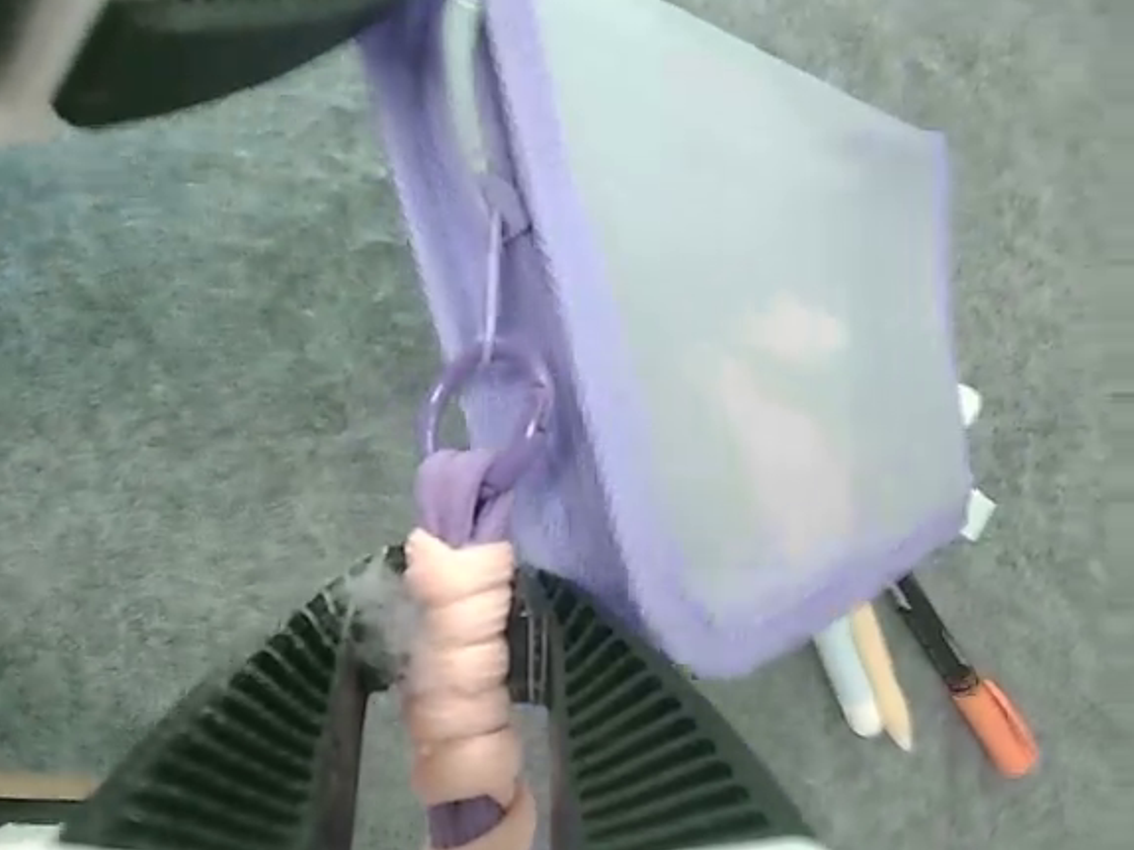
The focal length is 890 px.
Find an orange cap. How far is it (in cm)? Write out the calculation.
Location: (986, 708)
Endpoints: (974, 686), (1027, 771)
Span in the image = √((1027 - 974)² + (771 - 686)²) = 100 px
Actual span ≈ 3.8 cm
Distance = focal length × actual span / span in the image = 890 × 3.8 / 100 = 33.8 cm
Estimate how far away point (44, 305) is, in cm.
25.2
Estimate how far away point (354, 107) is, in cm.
27.1
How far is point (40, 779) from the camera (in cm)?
25.4
